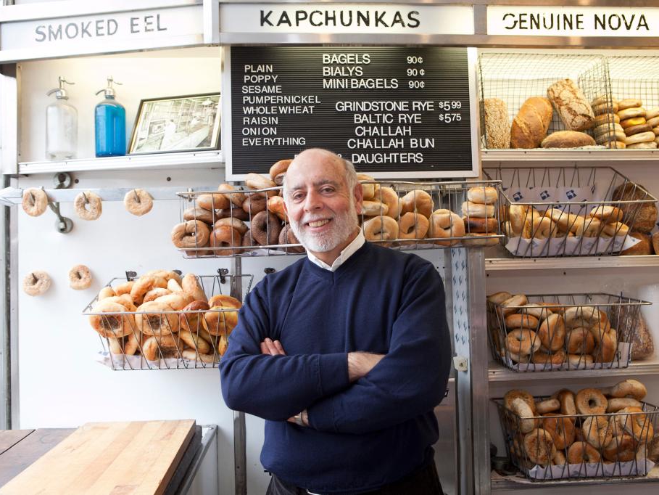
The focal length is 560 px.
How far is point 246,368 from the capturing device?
1496mm

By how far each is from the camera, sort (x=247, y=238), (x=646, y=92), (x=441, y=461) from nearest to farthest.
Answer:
1. (x=247, y=238)
2. (x=441, y=461)
3. (x=646, y=92)

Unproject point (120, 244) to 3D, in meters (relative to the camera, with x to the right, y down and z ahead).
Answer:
(-0.91, -0.01, 2.47)

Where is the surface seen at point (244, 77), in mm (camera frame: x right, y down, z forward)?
(-342, -686, 2286)

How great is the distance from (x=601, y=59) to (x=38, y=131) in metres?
2.53

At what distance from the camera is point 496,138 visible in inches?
94.9

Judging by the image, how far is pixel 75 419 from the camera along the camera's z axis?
247 cm

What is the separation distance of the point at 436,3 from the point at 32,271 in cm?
200

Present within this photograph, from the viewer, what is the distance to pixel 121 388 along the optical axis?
8.11 ft

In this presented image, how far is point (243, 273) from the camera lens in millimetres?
2434

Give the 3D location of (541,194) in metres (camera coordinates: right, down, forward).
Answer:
(0.97, -0.24, 2.55)

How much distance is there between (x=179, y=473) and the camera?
71.2 inches

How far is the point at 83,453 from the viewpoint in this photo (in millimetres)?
1801

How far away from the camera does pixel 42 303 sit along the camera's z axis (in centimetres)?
248

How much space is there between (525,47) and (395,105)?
1.76 feet

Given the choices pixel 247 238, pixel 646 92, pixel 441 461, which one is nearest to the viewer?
pixel 247 238

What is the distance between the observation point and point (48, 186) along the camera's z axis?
250 cm

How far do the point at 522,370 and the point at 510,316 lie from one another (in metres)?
0.21

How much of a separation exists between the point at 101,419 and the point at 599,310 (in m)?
2.12

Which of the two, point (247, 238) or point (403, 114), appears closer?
point (247, 238)

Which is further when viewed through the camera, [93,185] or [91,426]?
[93,185]

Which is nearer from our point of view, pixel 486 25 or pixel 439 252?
pixel 486 25

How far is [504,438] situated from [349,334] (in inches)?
47.4
